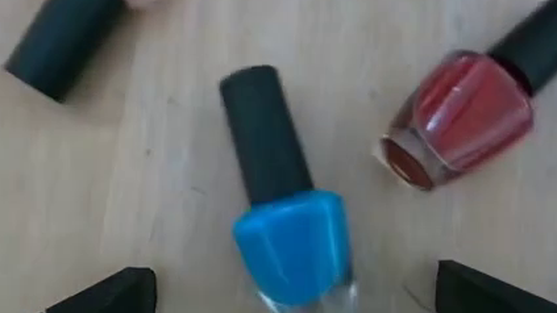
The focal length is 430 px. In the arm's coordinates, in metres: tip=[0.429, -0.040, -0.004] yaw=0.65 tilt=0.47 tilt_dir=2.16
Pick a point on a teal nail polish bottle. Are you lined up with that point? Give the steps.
Teal nail polish bottle: at (290, 243)
Going straight down, the gripper lands at: (294, 274)
Offset right in the picture ≈ -0.003 m
Offset up in the picture ≈ 0.008 m
Picture right, in the arm's axes = (cos(yaw), sin(yaw)) = (cos(0.65), sin(0.65)) = (0.796, 0.605)
Picture up, in the arm's axes = (-sin(yaw), cos(yaw)) = (-0.605, 0.796)
Move = offset right × picture right + offset up × picture up = -0.003 × (0.796, 0.605) + 0.008 × (-0.605, 0.796) = (-0.007, 0.005) m
Target = tip + move = (0.429, -0.040) + (-0.007, 0.005) = (0.422, -0.035) m
Length of the move = √((-0.007)² + 0.005²) = 0.009 m
Lined up (within 0.02 m)? 0.009 < 0.02, so yes
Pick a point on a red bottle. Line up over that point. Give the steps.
Red bottle: at (462, 109)
Going straight down, the gripper lands at: (294, 274)
Offset right in the picture ≈ 0.037 m
Offset up in the picture ≈ 0.039 m
Picture right, in the arm's axes = (cos(yaw), sin(yaw)) = (cos(0.65), sin(0.65)) = (0.796, 0.605)
Picture up, in the arm's axes = (-sin(yaw), cos(yaw)) = (-0.605, 0.796)
Move = offset right × picture right + offset up × picture up = 0.037 × (0.796, 0.605) + 0.039 × (-0.605, 0.796) = (0.006, 0.053) m
Target = tip + move = (0.429, -0.040) + (0.006, 0.053) = (0.435, 0.013) m
Length of the move = √(0.006² + 0.053²) = 0.053 m
Lined up before the move (within 0.02 m)? 0.053 ≥ 0.02, so no
